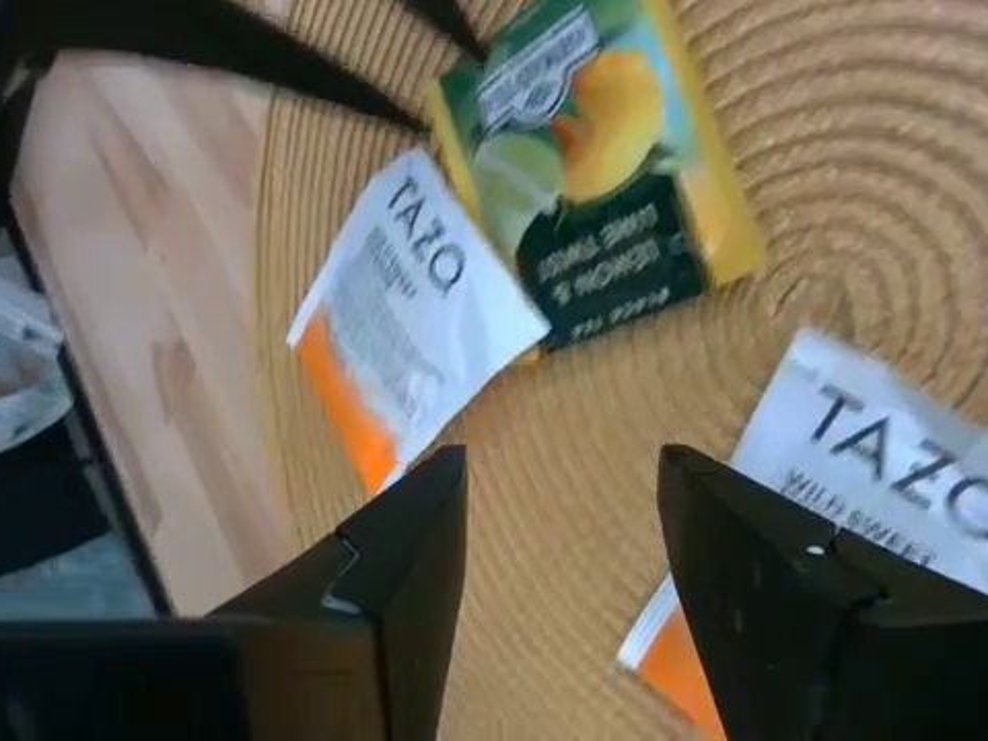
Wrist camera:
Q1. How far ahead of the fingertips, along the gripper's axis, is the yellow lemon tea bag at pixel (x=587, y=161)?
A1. 0.053 metres

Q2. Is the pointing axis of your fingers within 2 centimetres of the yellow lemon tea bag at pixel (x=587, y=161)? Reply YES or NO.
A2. NO

